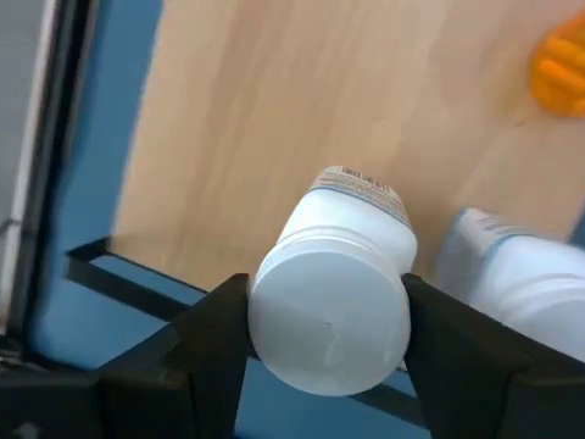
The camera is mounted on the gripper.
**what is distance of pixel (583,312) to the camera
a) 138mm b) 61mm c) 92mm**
c

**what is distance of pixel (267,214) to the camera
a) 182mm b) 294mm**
a

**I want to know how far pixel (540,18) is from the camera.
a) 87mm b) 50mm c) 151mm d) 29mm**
c

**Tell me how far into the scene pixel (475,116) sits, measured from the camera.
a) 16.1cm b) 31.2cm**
a

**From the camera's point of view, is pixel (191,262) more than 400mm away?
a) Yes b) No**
b

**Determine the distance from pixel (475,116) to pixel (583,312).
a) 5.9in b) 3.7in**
b

